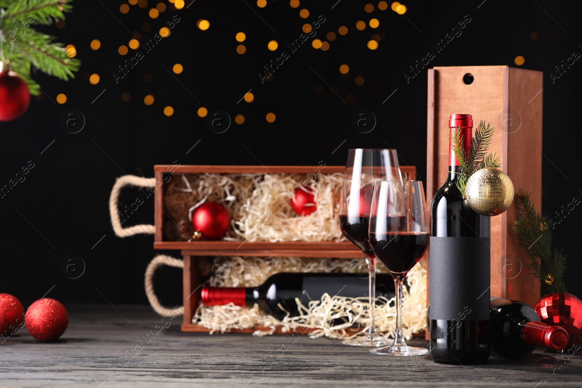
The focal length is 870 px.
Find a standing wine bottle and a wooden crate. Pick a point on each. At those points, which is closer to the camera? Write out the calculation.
Standing wine bottle: at (458, 268), depth ≈ 103.5 cm
Wooden crate: at (235, 246), depth ≈ 126.6 cm
Compare the depths: 103.5 < 126.6
Closer to the camera: standing wine bottle
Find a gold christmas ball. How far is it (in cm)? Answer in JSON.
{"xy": [489, 192], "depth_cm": 100.7}
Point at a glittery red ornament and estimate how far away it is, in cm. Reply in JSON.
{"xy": [46, 319], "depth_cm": 116.0}
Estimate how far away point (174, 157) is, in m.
1.504
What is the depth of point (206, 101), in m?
1.496
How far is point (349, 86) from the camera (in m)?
1.491
